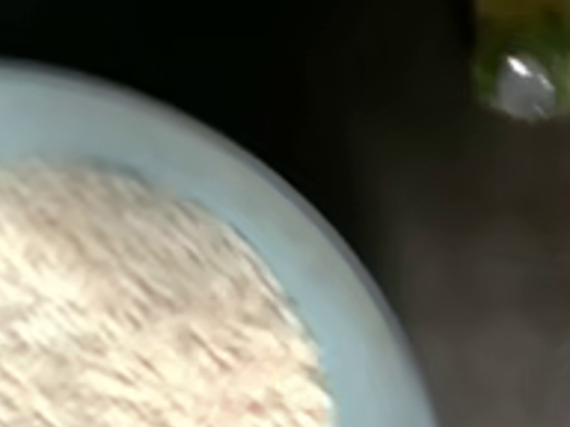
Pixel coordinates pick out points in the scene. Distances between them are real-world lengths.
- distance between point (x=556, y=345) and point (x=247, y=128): 6.8 centimetres
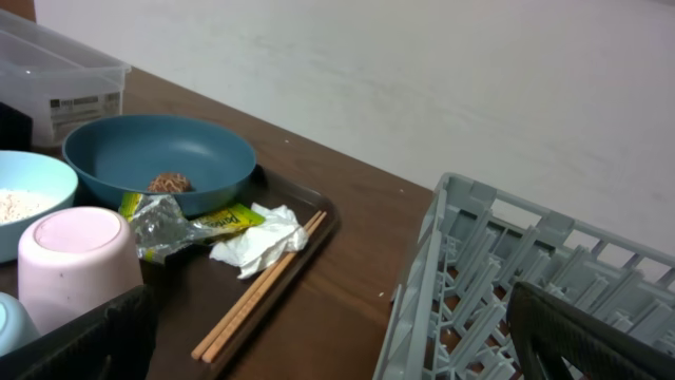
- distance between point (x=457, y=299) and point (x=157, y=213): 31.6 centimetres
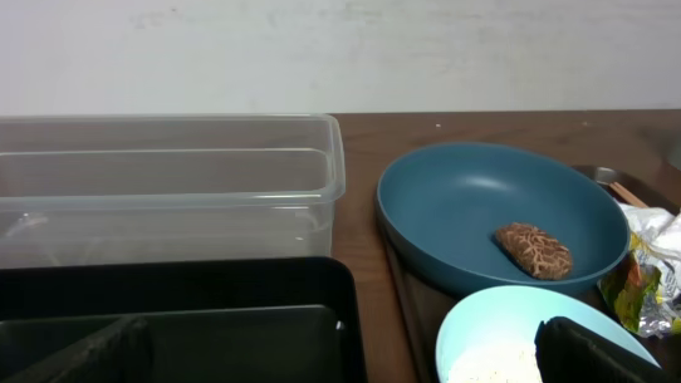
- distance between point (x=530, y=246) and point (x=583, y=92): 42.8 centimetres
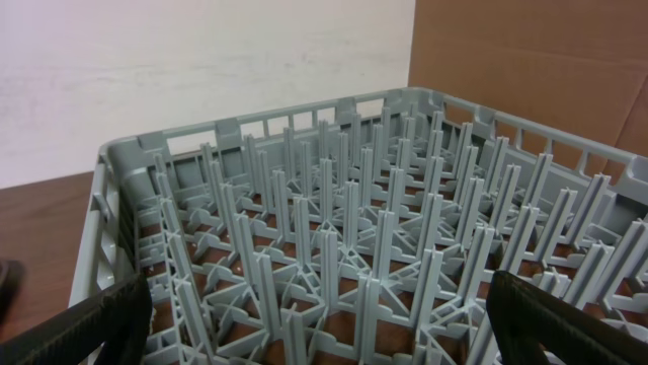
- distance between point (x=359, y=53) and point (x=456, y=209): 38.8 centimetres
